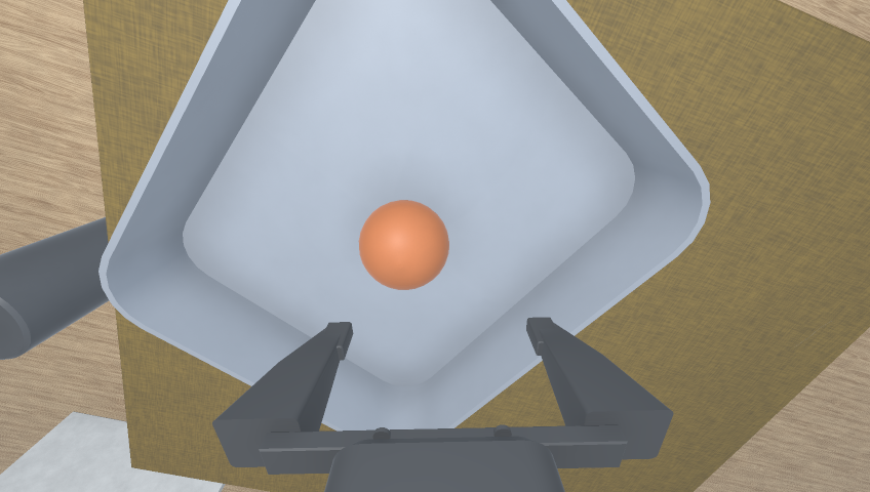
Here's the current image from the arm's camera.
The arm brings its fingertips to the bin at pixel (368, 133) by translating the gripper 0.051 m left, 0.074 m up and 0.131 m forward.
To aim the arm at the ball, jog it 0.022 m left and 0.011 m up.
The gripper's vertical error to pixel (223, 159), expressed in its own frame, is 0.055 m up.
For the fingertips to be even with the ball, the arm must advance 0.067 m.
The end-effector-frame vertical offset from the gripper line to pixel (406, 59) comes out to 0.122 m up.
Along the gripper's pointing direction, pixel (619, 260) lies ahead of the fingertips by 0.087 m.
